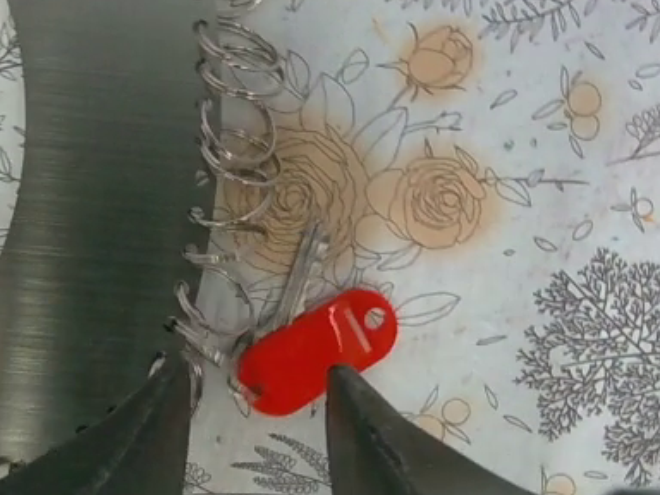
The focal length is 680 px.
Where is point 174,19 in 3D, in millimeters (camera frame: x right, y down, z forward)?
(-42, -61, 181)

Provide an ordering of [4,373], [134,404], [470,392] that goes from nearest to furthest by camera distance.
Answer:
[134,404]
[4,373]
[470,392]

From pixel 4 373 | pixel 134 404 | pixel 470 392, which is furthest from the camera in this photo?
pixel 470 392

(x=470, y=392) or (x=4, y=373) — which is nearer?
(x=4, y=373)

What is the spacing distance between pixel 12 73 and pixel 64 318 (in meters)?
0.067

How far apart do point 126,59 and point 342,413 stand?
113mm

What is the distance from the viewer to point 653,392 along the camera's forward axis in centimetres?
21.1

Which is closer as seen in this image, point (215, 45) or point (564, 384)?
point (215, 45)

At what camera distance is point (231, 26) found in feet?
0.604

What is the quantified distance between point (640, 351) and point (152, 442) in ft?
0.538

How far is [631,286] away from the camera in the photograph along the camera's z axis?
209 mm

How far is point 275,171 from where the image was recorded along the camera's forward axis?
187 millimetres

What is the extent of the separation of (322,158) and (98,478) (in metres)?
0.126

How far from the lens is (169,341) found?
182mm

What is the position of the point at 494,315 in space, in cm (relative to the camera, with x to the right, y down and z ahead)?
(4.7, 2.0, 20.0)

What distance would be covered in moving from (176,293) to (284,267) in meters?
0.031

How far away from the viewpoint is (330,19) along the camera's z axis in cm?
19.0

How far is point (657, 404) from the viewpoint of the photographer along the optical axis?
8.32 inches

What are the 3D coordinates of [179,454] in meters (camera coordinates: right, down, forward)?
(-0.030, 0.041, 0.128)

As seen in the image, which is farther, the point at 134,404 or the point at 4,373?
the point at 4,373

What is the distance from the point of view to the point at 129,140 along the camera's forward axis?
0.179m

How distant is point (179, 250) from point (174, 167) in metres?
0.022

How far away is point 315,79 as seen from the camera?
0.189 m
